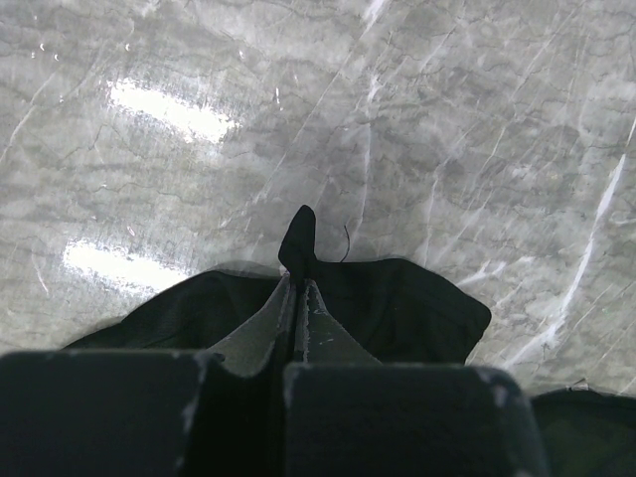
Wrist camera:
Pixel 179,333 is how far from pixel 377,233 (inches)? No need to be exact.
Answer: Straight line: 4 inches.
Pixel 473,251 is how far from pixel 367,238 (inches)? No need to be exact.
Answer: Straight line: 2 inches.
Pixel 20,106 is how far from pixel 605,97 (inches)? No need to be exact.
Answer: Straight line: 10 inches.
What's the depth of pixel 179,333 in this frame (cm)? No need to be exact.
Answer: Maybe 17 centimeters.
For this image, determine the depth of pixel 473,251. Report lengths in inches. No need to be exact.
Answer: It's about 7 inches away.
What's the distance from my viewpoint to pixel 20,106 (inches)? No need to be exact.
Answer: I'd say 6 inches.
